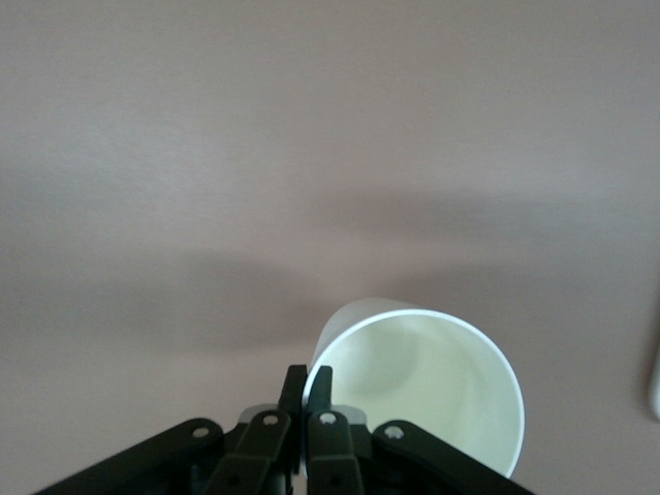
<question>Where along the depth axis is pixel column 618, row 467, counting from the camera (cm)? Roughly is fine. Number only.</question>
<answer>32</answer>
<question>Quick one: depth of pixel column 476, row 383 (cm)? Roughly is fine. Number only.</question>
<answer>17</answer>
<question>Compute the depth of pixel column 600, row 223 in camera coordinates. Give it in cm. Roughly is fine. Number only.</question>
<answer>30</answer>
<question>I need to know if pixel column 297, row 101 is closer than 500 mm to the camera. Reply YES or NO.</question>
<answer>YES.</answer>
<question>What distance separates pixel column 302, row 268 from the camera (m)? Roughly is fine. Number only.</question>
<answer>0.29</answer>
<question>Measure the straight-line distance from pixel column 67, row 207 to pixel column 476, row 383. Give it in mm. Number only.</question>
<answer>278</answer>
